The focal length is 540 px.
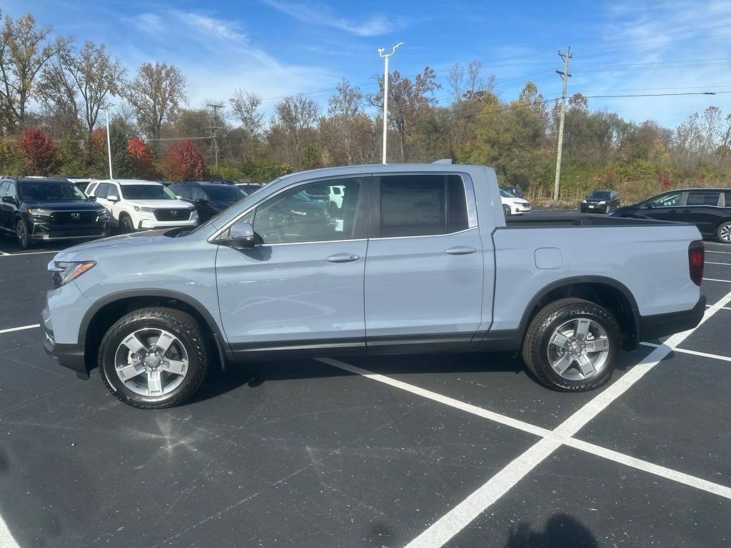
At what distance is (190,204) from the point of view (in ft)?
51.0

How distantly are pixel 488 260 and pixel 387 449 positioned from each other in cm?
164

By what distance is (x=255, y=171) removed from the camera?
4725 centimetres

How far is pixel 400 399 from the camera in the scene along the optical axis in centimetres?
444

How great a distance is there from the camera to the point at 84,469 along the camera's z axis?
344 centimetres

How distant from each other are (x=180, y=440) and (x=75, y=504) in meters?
0.82

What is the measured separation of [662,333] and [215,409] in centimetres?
377

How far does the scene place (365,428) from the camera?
13.0ft

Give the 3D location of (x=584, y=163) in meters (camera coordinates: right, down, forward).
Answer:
(18.65, -9.46, 46.31)

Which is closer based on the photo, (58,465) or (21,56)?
(58,465)

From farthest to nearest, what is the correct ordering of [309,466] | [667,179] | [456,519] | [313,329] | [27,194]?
1. [667,179]
2. [27,194]
3. [313,329]
4. [309,466]
5. [456,519]

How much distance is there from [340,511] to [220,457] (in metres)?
1.00

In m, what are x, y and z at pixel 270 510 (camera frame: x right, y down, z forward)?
(-0.53, 1.31, 3.01)

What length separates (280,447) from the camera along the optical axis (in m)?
3.69

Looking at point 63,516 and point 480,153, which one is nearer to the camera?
point 63,516

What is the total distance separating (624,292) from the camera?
445 centimetres

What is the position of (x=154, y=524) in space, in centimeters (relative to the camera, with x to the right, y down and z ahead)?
(-113, 134, 290)

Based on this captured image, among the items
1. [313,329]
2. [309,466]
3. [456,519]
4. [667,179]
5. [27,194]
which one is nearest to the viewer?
[456,519]

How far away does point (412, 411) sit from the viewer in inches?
166

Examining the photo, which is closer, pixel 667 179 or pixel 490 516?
pixel 490 516

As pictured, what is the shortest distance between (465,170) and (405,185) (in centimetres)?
53

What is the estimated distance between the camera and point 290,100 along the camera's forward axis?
54.1m

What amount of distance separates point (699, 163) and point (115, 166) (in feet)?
158
